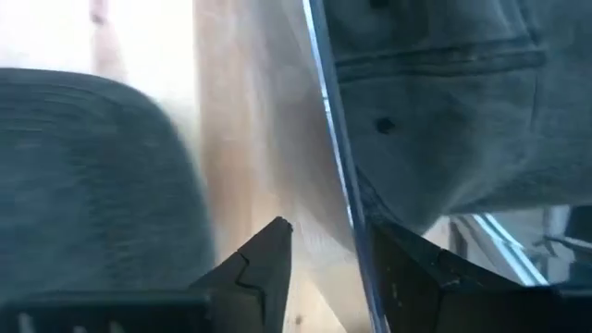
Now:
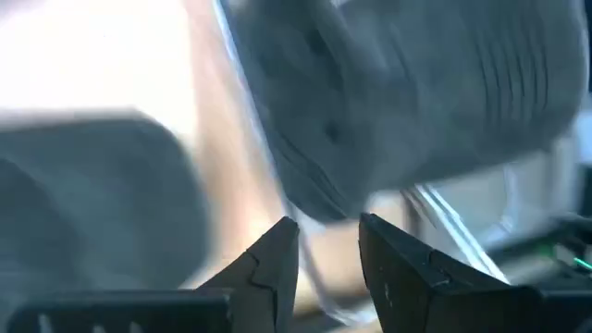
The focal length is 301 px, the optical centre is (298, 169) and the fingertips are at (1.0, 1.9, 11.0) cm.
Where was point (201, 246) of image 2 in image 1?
[200, 259]
